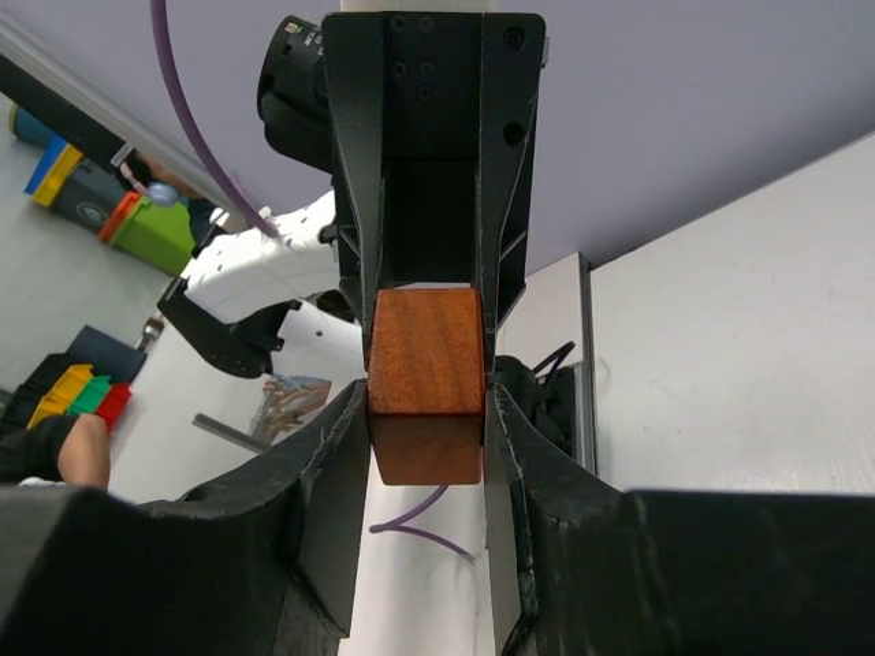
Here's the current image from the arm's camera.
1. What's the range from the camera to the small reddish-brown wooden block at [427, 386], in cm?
13.3
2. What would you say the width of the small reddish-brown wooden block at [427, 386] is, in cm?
2.9
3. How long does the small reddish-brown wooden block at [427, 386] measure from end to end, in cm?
5.7
